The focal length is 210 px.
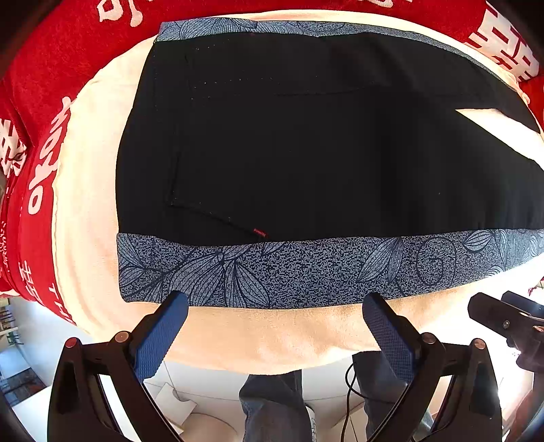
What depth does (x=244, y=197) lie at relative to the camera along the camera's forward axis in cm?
18.5

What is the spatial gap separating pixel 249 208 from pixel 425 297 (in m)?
0.220

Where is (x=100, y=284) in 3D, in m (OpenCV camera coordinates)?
(-0.230, 0.072, 0.205)

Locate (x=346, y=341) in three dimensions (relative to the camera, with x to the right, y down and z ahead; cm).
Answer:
(8.4, 12.6, 20.5)

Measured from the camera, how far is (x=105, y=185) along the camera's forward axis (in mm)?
215

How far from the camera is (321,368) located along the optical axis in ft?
2.436

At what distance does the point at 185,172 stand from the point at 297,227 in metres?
0.120

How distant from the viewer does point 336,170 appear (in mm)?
184

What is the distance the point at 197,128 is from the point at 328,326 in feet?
0.820

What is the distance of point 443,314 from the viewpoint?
18.1 cm

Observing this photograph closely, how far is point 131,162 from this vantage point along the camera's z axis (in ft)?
0.615

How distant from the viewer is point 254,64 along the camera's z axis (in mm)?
197

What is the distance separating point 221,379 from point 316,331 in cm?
84.0

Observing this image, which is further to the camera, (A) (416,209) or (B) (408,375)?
(A) (416,209)

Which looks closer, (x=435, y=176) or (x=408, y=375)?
(x=408, y=375)

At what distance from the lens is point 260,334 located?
8.15 inches

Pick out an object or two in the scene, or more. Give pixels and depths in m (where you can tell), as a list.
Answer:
- black pants (306, 146): 0.187 m
- red cloth (41, 85)
- cream towel (272, 337): 0.207 m
- printed cloth (41, 102)
